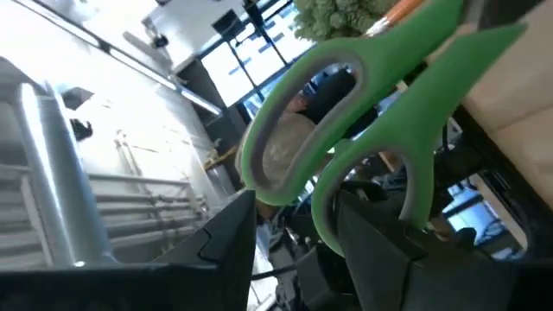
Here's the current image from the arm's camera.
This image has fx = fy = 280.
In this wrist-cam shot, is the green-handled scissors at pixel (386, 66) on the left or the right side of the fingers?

Right.

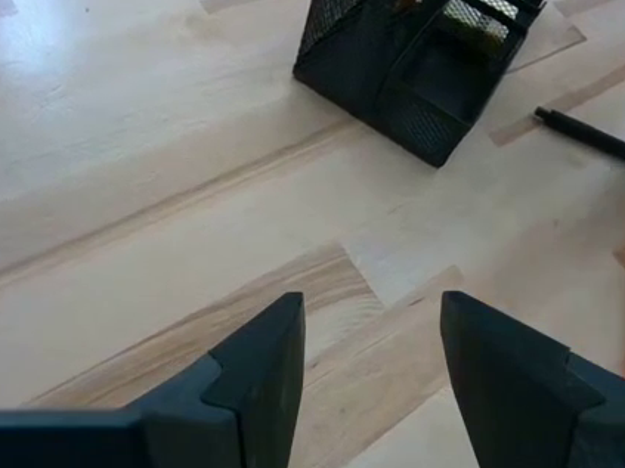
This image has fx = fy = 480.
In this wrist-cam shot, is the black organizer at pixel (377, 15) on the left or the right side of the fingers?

Right.

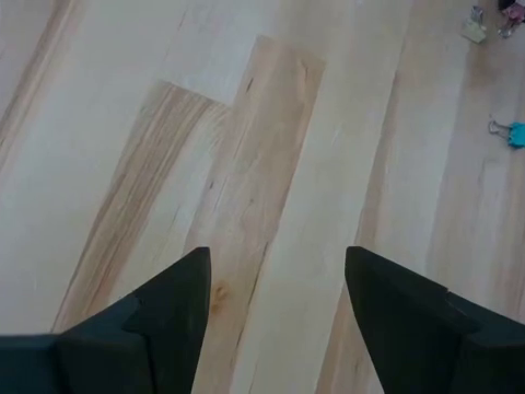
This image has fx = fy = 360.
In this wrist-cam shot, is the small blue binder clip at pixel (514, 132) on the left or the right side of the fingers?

Right.

